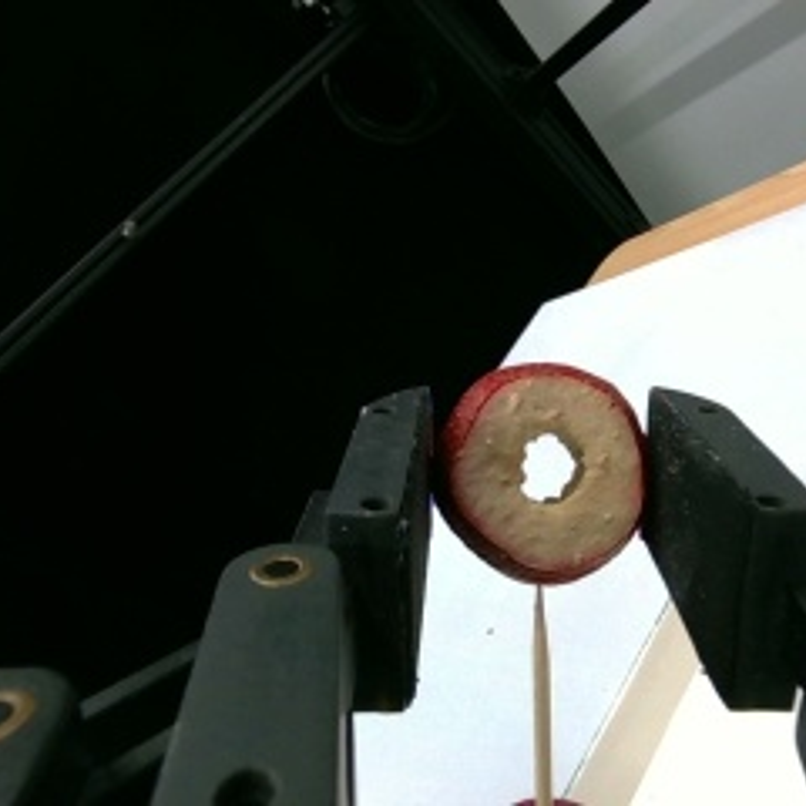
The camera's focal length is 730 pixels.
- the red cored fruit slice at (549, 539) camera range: 8.1 centimetres
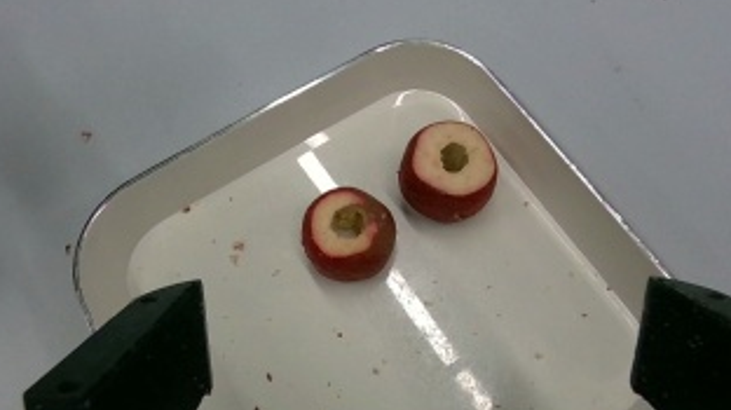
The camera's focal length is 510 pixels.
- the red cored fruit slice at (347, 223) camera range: 15.3 centimetres
